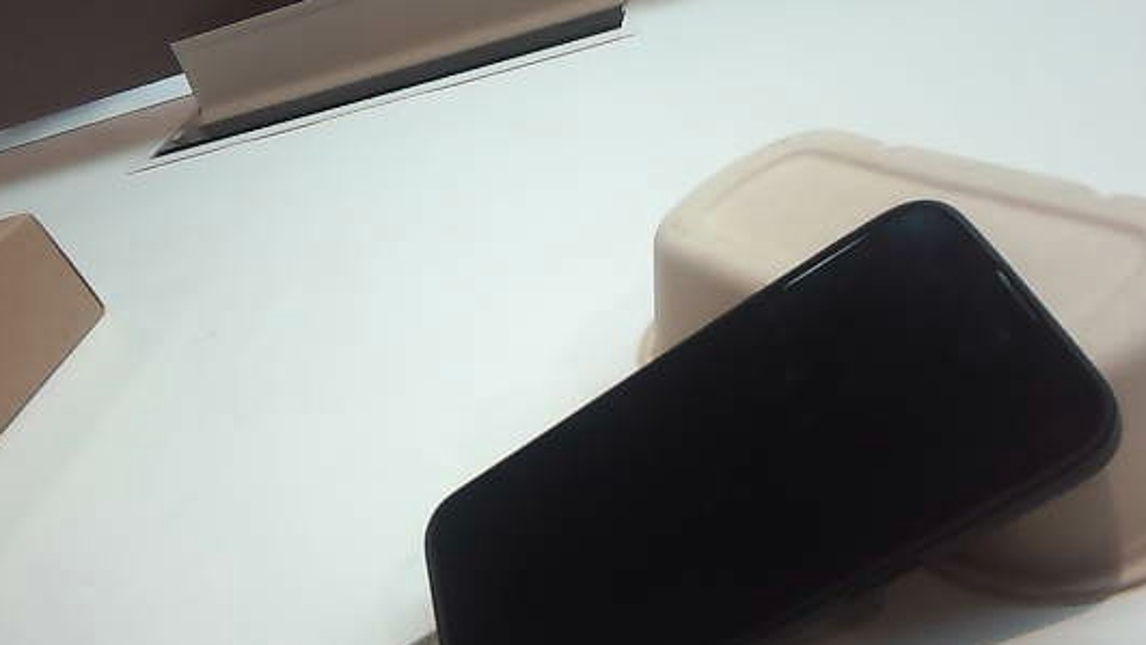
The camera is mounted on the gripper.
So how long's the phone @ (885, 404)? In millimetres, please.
~164 mm
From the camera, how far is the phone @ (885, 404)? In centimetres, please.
~21.7 cm
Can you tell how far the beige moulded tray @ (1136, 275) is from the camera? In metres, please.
~0.232 m
